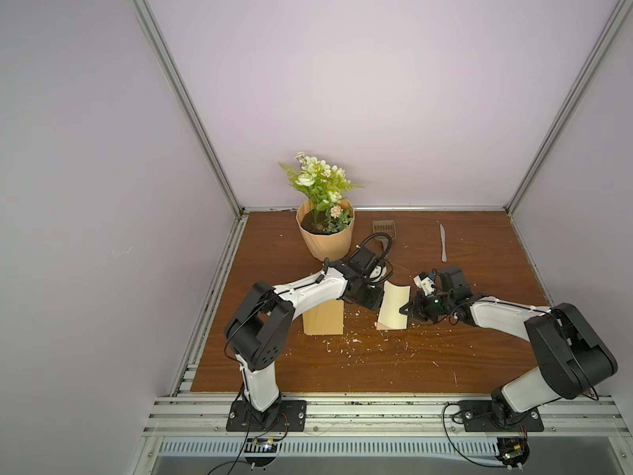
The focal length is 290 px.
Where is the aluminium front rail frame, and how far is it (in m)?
(329, 416), 0.766 m
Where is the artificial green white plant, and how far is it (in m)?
(325, 189), 0.878 m
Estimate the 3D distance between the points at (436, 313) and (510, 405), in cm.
25.6
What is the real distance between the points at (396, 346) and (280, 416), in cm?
36.6
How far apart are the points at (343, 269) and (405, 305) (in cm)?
30.8
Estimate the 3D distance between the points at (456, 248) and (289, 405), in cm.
77.3
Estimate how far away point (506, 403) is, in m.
0.643
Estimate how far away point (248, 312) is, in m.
0.498
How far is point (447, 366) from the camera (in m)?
0.834
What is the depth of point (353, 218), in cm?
96.4
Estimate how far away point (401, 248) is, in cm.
110.7
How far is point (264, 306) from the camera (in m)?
0.535
